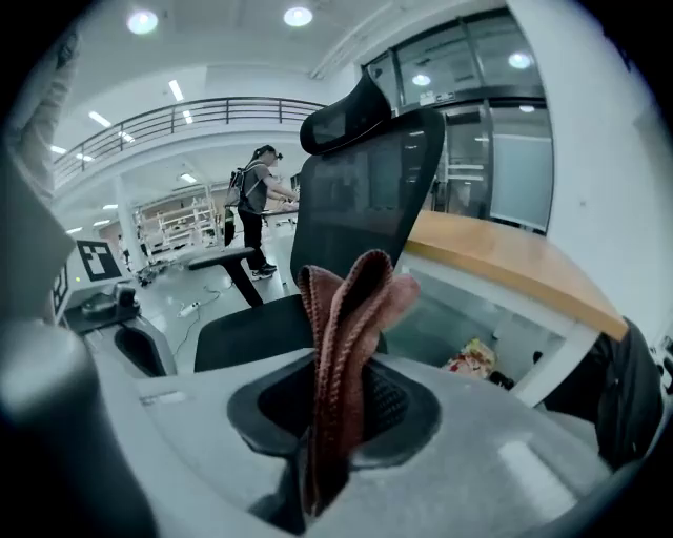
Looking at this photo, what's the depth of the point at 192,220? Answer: 280.7 centimeters.
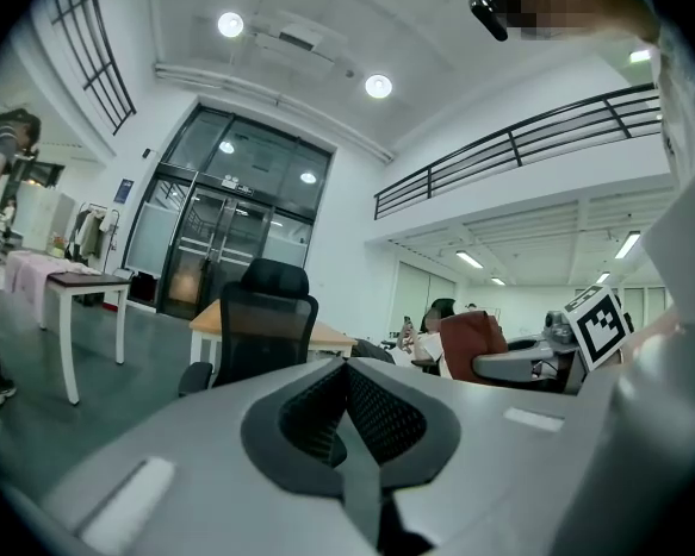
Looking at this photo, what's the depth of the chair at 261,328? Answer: 81.1 centimeters.
